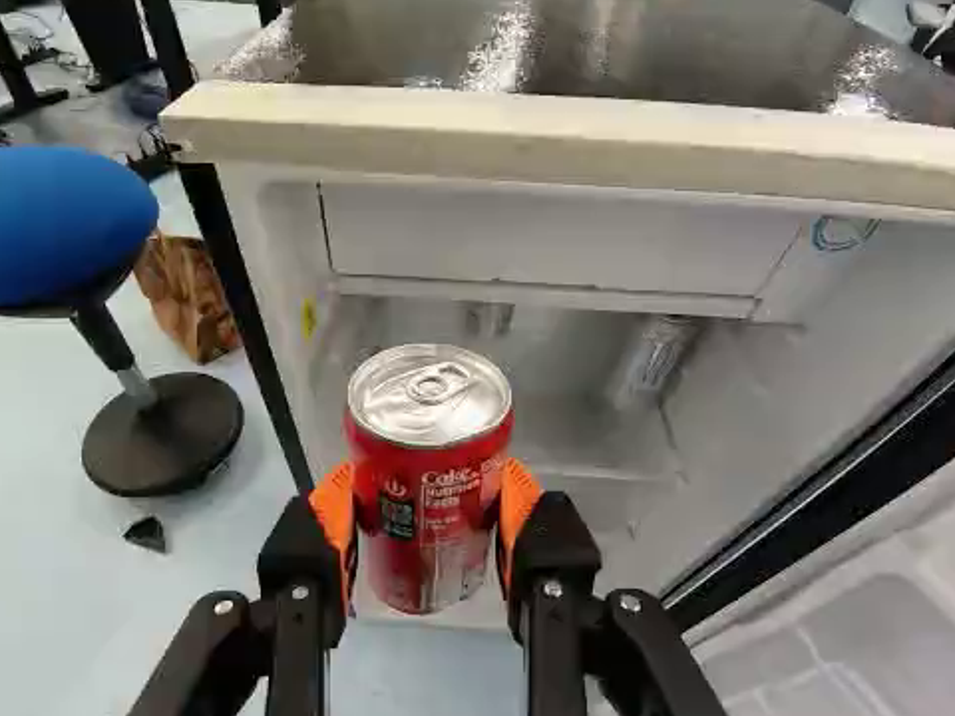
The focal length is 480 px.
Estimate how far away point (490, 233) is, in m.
0.332
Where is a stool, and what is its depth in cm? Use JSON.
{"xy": [26, 229], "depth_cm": 55.3}
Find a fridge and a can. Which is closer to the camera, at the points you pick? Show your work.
Fridge: at (530, 174), depth ≈ 21.9 cm
Can: at (428, 406), depth ≈ 14.7 cm
Comparison: 14.7 < 21.9
Answer: can
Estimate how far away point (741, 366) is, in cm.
45.0
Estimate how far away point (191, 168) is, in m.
0.234
